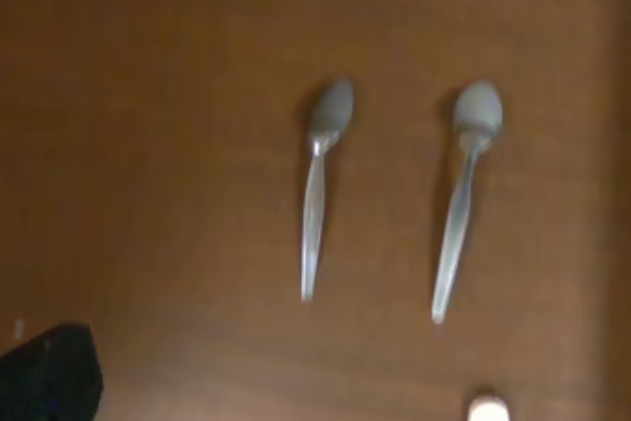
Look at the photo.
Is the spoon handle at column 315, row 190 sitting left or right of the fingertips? Left.
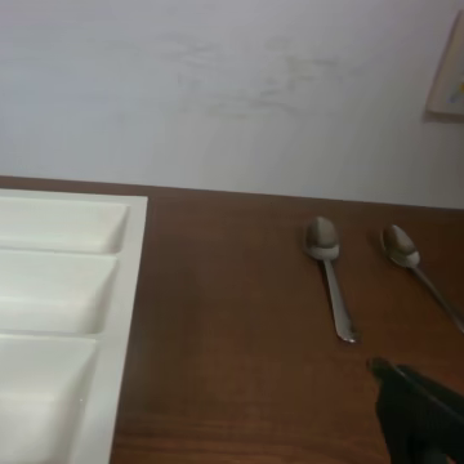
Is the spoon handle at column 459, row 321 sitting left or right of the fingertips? Right.
